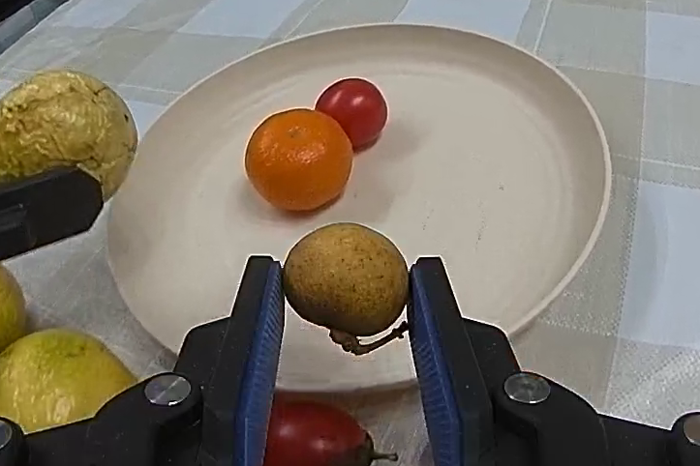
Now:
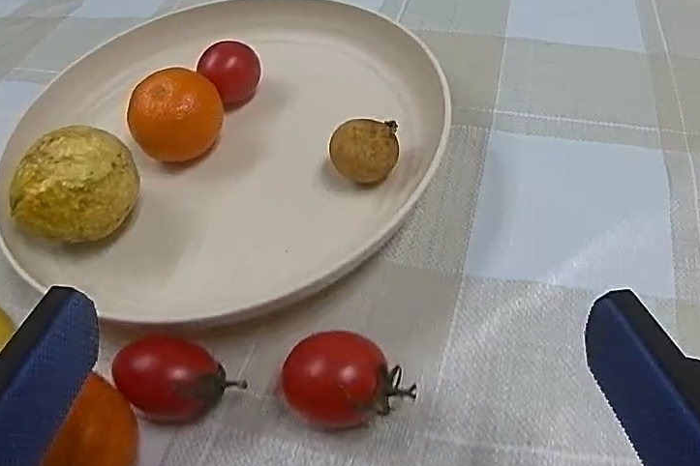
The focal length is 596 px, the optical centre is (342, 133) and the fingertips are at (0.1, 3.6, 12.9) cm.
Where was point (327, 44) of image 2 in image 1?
[469, 80]
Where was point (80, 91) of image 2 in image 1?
[199, 118]
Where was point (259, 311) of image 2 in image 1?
[412, 379]
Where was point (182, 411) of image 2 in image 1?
out of view
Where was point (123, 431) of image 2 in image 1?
out of view
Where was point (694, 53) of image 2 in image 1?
out of view
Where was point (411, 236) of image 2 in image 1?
[566, 295]
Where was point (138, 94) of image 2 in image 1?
[260, 137]
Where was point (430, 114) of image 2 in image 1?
[585, 162]
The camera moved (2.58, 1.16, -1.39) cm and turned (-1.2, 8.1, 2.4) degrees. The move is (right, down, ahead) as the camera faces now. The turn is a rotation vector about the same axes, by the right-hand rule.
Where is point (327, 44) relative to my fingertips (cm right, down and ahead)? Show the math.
Same point in image 1: (469, 80)
Lens distortion: small
With the camera's turn undone = (469, 80) rotated by (1.2, -8.1, -2.4) degrees = (381, 65)
Parallax in x = 381 - 327 = 54 px
Pixels from centre = 381 - 342 = 39 px
Depth = (focal length · move right - pixels from centre · move ahead) / parallax = (596 · 2.58 - 39 · (-1.39)) / 54 = (1537.68 - (-54.21)) / 54 = 1591.89 / 54 = 29.5 cm
Right of the camera = (x - centre x) · depth / focal length = (327 - 342) · 29.5 / 596 = -0.7 cm
Down from the camera = (y - centre y) · depth / focal length = (44 - 133) · 29.5 / 596 = -4.4 cm
From the fingertips = (right, down, depth) - fingertips = (-0.7, -4.4, 29.5) - (0.1, 3.6, 12.9) = (-0.8, -8.0, 16.6) cm
Would closing now pinch that exact spot? no
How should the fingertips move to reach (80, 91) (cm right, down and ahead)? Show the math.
Same point in image 1: (199, 118)
Lens distortion: too large to triangulate
Depth ≈ 28.4 cm
Right of the camera ≈ -13.4 cm
Down from the camera ≈ -2.2 cm
From the fingertips = (right, down, depth) - fingertips = (-13.4, -2.2, 28.4) - (0.1, 3.6, 12.9) = (-13.5, -5.8, 15.5) cm
Would closing now pinch that exact spot? no
